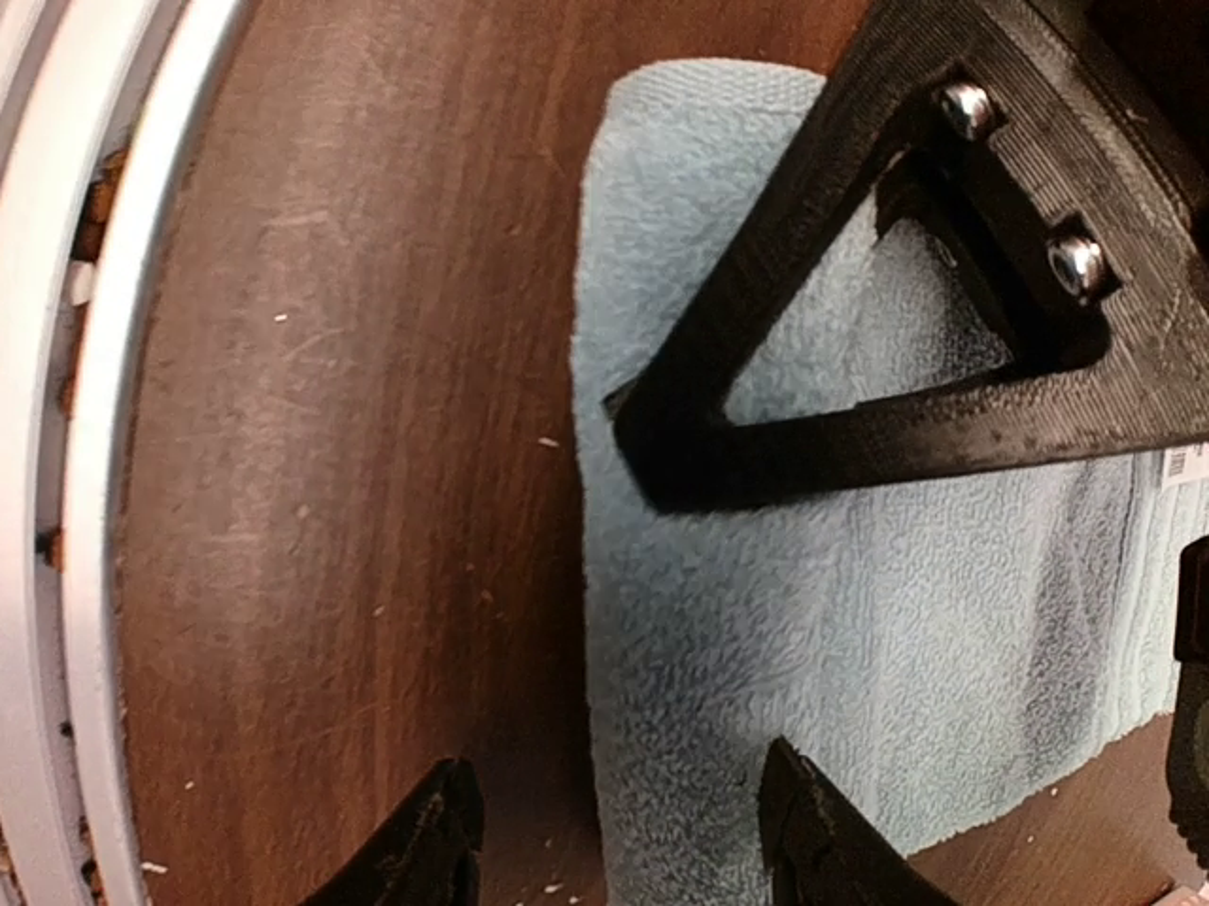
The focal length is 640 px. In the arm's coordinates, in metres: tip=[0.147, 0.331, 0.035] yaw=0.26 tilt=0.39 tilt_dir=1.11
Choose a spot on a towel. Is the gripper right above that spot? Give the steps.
Towel: at (951, 640)
Where the gripper would land: (610, 763)
Offset right in the picture ~ 0.075 m
Offset up in the picture ~ 0.009 m
Picture right, in the arm's axes = (cos(yaw), sin(yaw)) = (cos(0.26), sin(0.26)) = (0.966, 0.257)
Picture up, in the arm's axes = (-sin(yaw), cos(yaw)) = (-0.257, 0.966)
Move = offset right * picture right + offset up * picture up = 0.075 * (0.966, 0.257) + 0.009 * (-0.257, 0.966) = (0.070, 0.028) m
New position = tip + move = (0.147, 0.331) + (0.070, 0.028) = (0.217, 0.359) m
Distance to move = sqrt(0.070**2 + 0.028**2) = 0.075 m
Lined up (within 0.02 m)? 0.075 >= 0.02, so no
